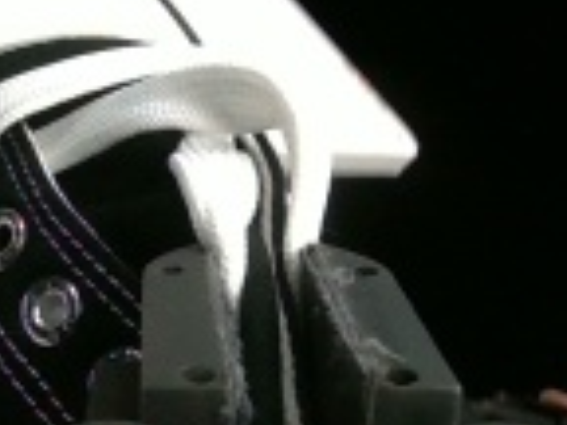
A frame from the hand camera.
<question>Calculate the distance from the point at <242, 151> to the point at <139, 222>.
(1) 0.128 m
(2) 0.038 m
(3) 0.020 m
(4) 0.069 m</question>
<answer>(3)</answer>
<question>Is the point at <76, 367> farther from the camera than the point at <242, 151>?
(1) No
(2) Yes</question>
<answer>(1)</answer>
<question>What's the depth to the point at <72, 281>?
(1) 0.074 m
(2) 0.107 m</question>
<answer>(2)</answer>
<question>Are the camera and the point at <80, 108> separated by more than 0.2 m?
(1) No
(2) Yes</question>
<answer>(1)</answer>
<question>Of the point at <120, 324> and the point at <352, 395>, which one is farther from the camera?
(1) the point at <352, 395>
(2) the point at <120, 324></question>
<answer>(2)</answer>
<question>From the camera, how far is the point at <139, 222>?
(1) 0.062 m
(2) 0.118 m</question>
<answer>(2)</answer>
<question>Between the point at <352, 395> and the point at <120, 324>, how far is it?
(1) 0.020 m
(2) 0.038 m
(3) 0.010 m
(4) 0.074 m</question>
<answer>(2)</answer>
